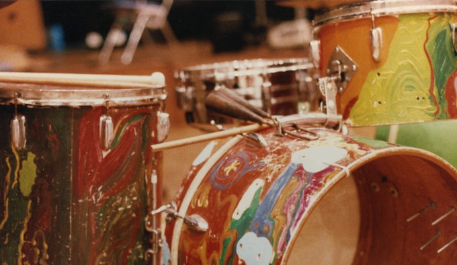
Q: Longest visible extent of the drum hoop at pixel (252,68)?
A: That's around 0.39 metres.
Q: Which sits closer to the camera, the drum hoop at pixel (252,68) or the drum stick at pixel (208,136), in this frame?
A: I'd say the drum stick.
